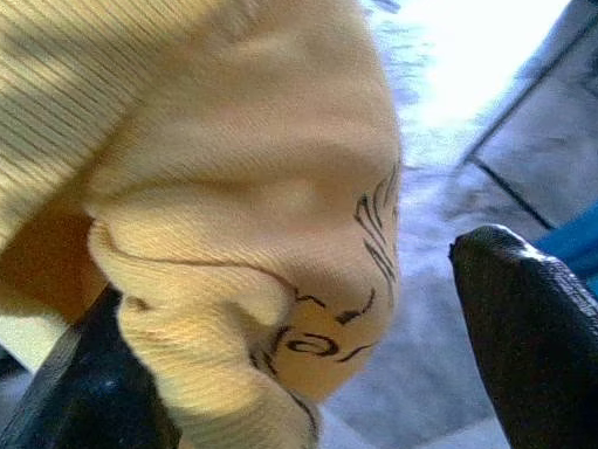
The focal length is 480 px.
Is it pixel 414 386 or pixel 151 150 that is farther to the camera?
pixel 414 386

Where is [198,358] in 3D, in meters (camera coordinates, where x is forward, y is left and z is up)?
(0.060, 0.013, -0.017)

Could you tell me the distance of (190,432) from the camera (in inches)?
2.39

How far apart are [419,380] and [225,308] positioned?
36.68 inches

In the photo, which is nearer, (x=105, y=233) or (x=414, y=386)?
(x=105, y=233)

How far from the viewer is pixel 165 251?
0.212 ft

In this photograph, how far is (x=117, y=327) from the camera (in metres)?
0.06

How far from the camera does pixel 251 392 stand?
0.202ft

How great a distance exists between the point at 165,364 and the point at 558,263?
6.4 cm

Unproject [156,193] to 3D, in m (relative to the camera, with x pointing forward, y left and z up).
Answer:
(0.064, 0.019, 0.004)

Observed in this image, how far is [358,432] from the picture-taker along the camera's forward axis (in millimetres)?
861

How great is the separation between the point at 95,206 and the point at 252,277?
24 millimetres

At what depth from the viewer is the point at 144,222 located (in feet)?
0.21

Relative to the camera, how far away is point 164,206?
6.4cm

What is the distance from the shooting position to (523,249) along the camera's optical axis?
0.278ft

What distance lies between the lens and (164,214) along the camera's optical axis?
0.06 meters

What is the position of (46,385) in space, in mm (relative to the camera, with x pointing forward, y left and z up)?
(59, 31, -20)

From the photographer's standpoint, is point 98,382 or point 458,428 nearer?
point 98,382
